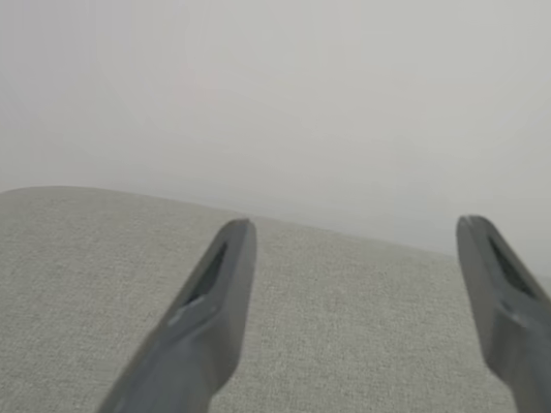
Input: Find the distance between the spot at pixel (318, 211) and the camera. Roughly is fine. Tell me briefly.
Output: Around 65 cm.
Input: Checking: how far is the spot at pixel (171, 192) from my camera right now? Roughly is fine. Tell me briefly.
Output: Roughly 66 cm.
Input: Compute the depth of the spot at pixel (439, 340) in camera coordinates. Roughly is fine. Answer in a sentence.
Output: The camera is 34 cm from the spot at pixel (439, 340).
Input: Distance of the spot at pixel (377, 211) from the lens? Roughly is fine. Tell me briefly.
Output: Roughly 64 cm from the viewpoint.
Input: Camera distance of the spot at pixel (55, 196)? Roughly is fine. Tell me briefly.
Output: About 50 cm.
Input: Could you tell me how far apart the spot at pixel (171, 192) and the spot at pixel (439, 340) really are? Roughly is fine. Tell me briefly.
Output: approx 41 cm
